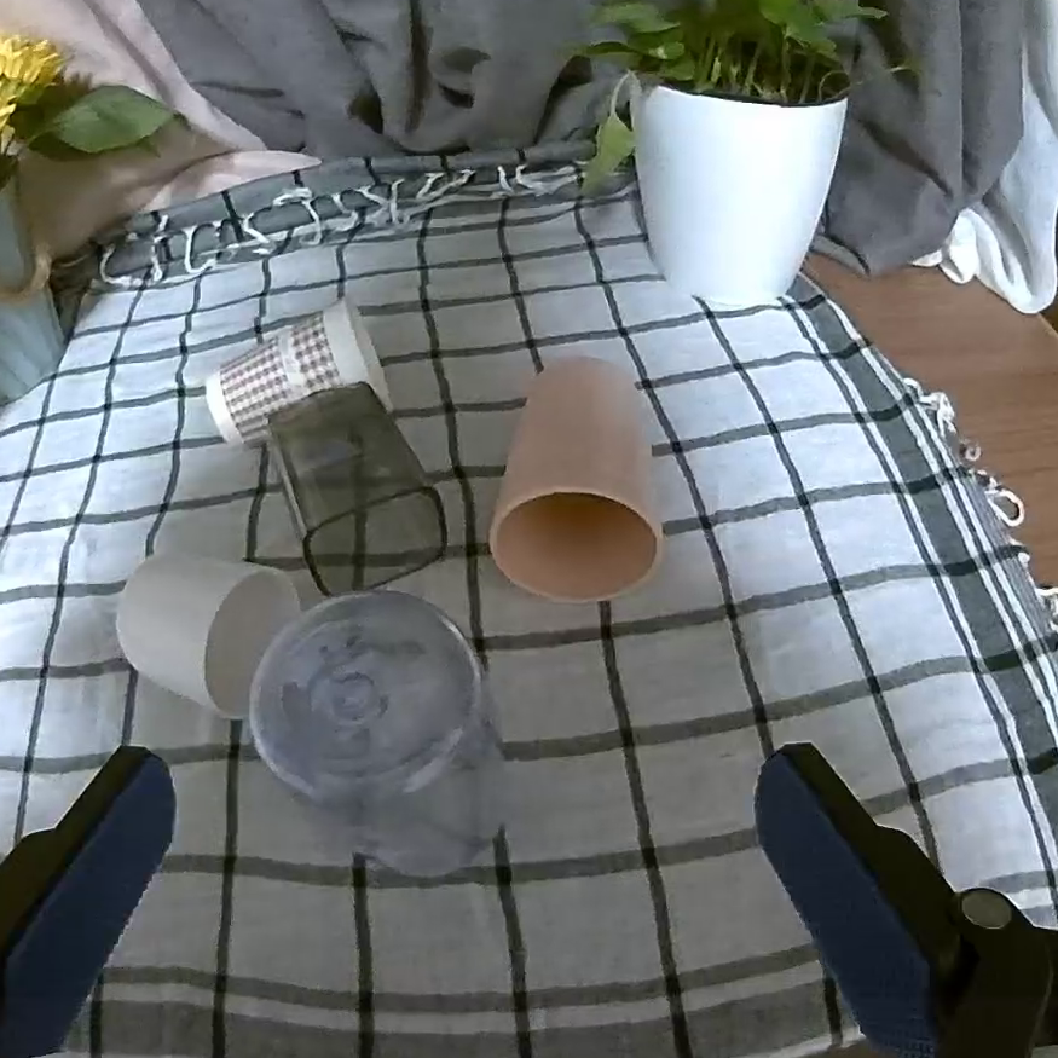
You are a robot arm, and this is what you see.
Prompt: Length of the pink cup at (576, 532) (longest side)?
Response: roughly 4.7 inches

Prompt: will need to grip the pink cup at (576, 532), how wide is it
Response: roughly 2.6 inches

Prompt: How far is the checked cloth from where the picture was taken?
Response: roughly 12.8 inches

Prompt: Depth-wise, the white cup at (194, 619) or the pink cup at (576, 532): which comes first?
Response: the white cup

